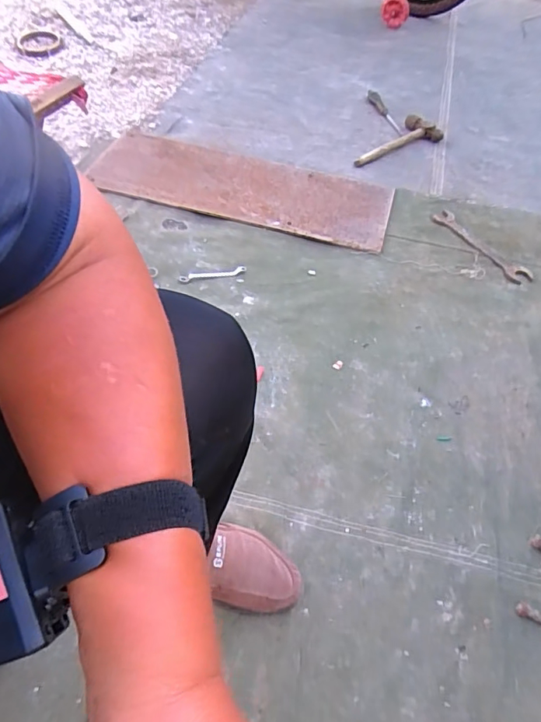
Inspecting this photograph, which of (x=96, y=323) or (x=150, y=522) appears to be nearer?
(x=150, y=522)

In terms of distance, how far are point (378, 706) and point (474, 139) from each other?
4.291ft

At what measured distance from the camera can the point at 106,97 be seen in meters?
1.553

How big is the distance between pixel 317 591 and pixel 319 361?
395mm

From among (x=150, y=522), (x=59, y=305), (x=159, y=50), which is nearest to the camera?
(x=150, y=522)

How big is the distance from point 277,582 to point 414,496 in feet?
0.827

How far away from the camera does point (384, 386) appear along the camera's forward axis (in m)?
0.873

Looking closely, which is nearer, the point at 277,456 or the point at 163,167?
the point at 277,456

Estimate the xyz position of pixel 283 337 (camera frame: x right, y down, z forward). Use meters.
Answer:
(0.025, -0.046, 0.941)

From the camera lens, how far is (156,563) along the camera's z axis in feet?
0.646

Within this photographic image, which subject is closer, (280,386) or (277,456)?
(277,456)

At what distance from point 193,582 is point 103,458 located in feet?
0.212

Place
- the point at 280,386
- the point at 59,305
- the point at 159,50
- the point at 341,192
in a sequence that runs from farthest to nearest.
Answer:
the point at 159,50
the point at 341,192
the point at 280,386
the point at 59,305

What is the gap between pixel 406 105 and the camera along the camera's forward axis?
148.9 centimetres

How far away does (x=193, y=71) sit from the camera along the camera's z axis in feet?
5.396

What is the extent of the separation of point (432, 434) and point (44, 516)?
0.709 metres

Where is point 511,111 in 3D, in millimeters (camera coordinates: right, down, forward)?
(709, -732, 1431)

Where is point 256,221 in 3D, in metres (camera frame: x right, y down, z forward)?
(-0.033, -0.324, 1.132)

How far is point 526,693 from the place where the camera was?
0.605m

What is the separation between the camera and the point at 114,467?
212mm

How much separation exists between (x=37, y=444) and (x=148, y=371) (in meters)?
0.059

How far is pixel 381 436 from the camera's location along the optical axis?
0.811 m

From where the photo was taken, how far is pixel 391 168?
1.246 m
